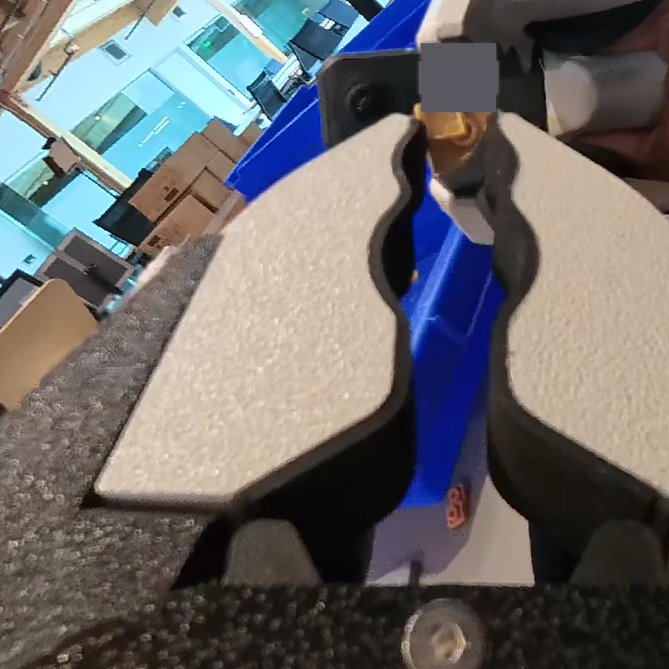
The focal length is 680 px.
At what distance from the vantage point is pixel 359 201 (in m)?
0.100

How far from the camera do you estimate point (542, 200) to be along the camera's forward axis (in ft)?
0.312

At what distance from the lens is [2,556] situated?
0.070 m

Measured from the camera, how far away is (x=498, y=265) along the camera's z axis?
10.3 cm

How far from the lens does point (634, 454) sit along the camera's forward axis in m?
0.066

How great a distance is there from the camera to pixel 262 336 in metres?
0.083

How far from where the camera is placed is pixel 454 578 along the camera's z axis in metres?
0.271
